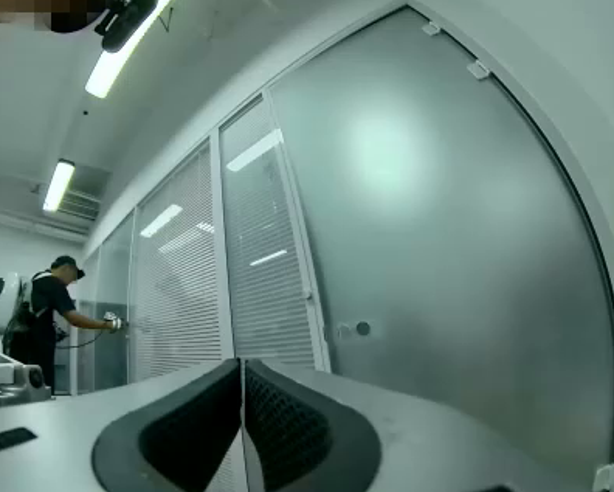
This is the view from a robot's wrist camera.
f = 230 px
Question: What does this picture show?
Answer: A wide-angle view past a gripper's dark jaws shows a room with a frosted glass panel, windows with blinds, and a person in dark clothing and a cap working at the left.

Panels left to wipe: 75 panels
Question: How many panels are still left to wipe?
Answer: There are 75 panels left to wipe.

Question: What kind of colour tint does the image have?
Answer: The image has a cool, greenish tint.

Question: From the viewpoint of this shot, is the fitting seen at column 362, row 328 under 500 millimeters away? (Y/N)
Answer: N

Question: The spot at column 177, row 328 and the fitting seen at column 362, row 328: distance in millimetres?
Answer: As the crow flies, the spot at column 177, row 328 to the fitting seen at column 362, row 328 is 1047 millimeters.

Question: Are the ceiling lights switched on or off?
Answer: The ceiling lights are switched on.

